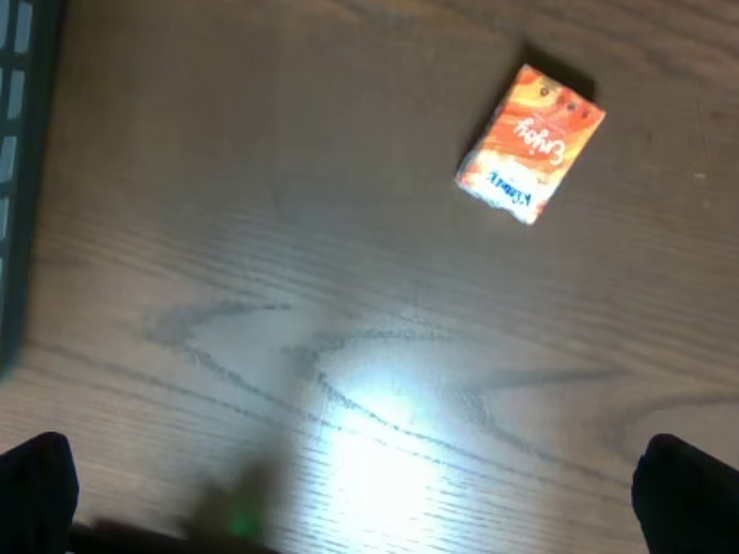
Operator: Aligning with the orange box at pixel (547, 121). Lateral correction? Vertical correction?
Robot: 105 mm to the right / 1 mm up
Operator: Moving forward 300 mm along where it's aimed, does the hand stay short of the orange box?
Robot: no
